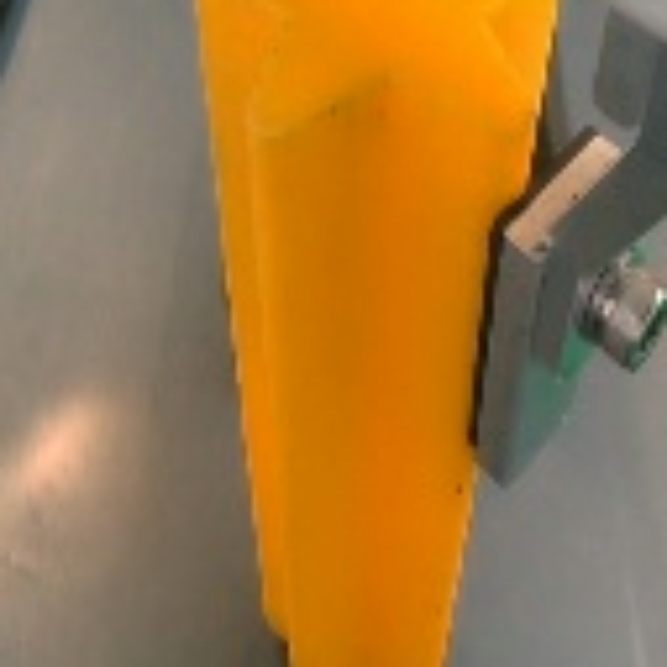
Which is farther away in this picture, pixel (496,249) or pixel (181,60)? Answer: pixel (181,60)
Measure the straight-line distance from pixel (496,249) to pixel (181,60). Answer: 10.8 in
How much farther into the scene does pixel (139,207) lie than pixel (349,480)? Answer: 6.3 in
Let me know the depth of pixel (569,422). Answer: 10.9 in
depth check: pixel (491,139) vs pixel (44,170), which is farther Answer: pixel (44,170)
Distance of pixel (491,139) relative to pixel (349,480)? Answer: 2.6 in
